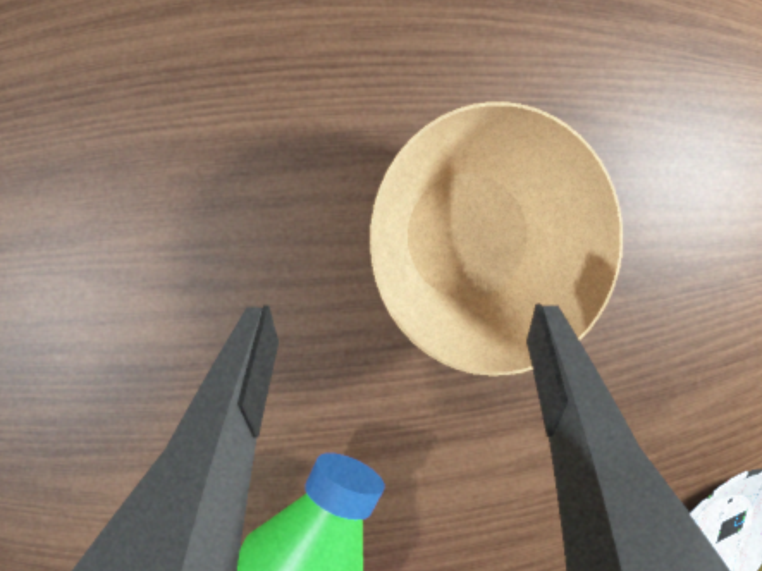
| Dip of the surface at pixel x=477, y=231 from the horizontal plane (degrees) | 0 |
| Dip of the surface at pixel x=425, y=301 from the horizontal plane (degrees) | 60 |
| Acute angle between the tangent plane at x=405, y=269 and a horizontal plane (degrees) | 58 |
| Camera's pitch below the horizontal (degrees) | 79 |
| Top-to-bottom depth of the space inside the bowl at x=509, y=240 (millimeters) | 45 |
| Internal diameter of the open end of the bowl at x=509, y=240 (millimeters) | 94 |
